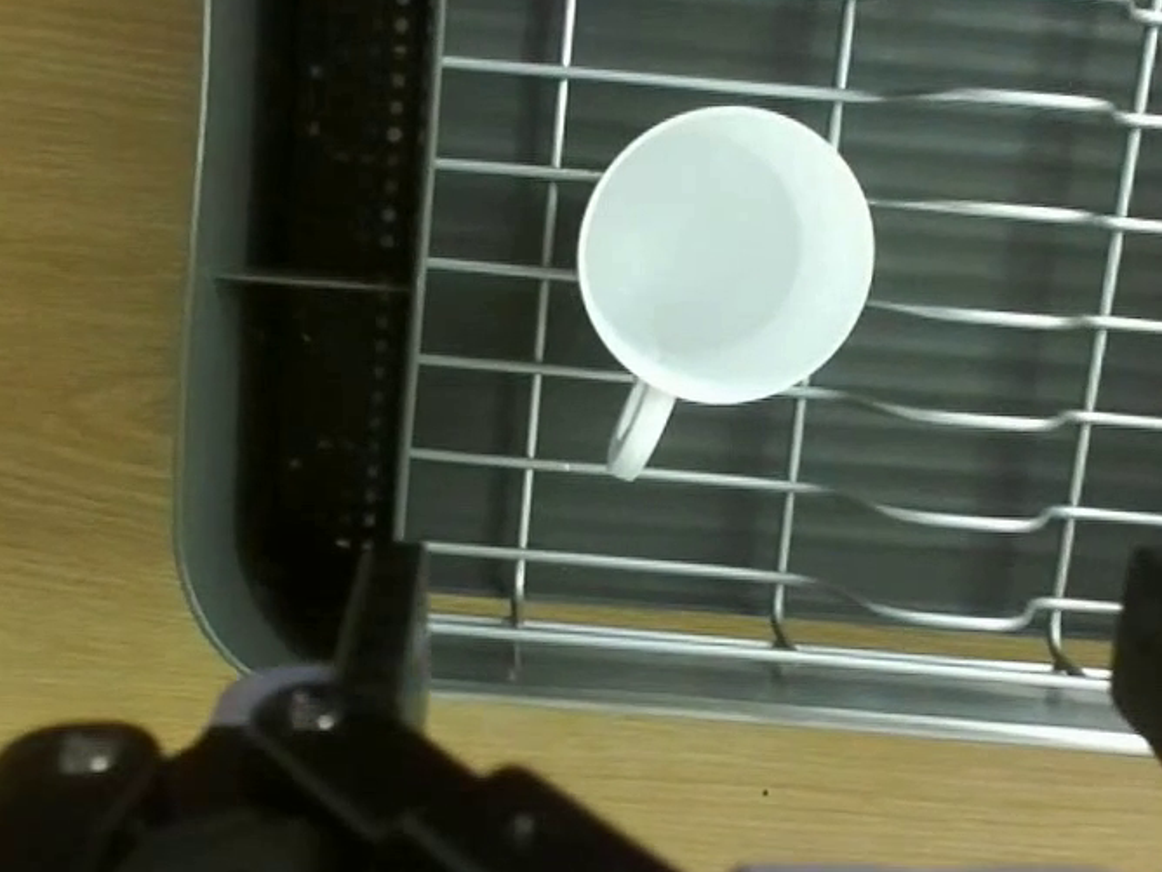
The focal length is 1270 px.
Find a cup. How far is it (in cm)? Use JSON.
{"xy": [726, 258], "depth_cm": 31.9}
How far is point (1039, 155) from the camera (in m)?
0.41
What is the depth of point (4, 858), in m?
0.10
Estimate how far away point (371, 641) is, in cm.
13.0
